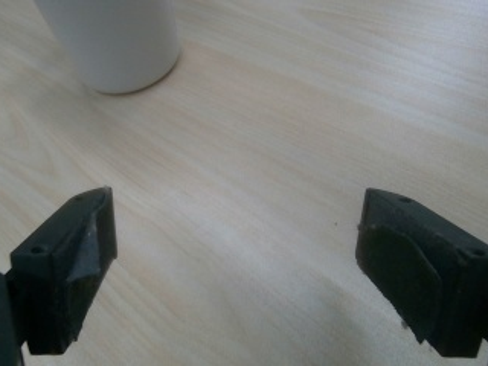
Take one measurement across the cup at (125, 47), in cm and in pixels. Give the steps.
Physical span ≈ 7.0 cm
Edge pixels: (63, 47), (180, 47)
Apparent span = 180 − 63 = 117 px
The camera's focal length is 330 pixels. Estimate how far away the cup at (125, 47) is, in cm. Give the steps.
Depth = focal length × physical span / apparent span = 330 × 7.0 / 117 = 19.7 cm
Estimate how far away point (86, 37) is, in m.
0.179
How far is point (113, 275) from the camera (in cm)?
14.3
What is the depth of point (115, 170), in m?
0.176
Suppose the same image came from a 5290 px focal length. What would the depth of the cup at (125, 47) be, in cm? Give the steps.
Depth = focal length × physical span / apparent span = 5290 × 7.0 / 117 = 316.5 cm
